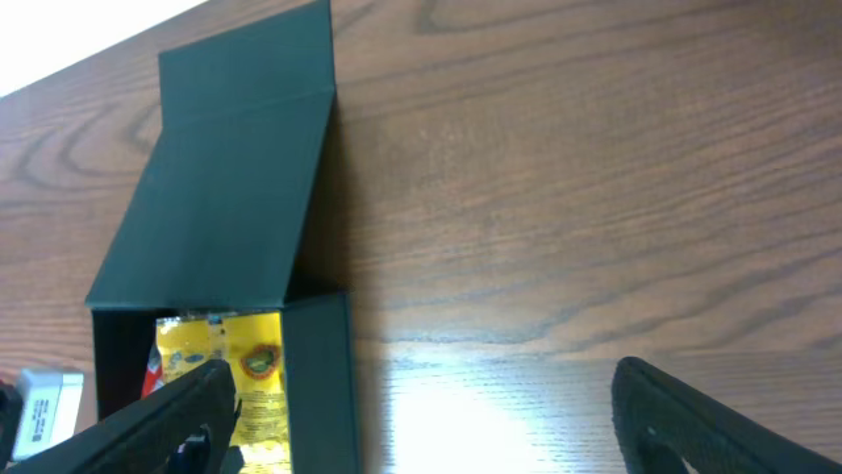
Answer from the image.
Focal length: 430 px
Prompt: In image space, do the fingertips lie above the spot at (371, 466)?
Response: Yes

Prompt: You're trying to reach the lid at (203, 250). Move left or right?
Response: Left

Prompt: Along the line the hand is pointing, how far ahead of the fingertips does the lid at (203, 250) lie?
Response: Around 0.210 meters

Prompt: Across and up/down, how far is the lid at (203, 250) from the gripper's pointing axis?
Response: Left by 0.161 meters; down by 0.071 meters

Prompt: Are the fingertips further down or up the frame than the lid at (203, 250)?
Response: Down

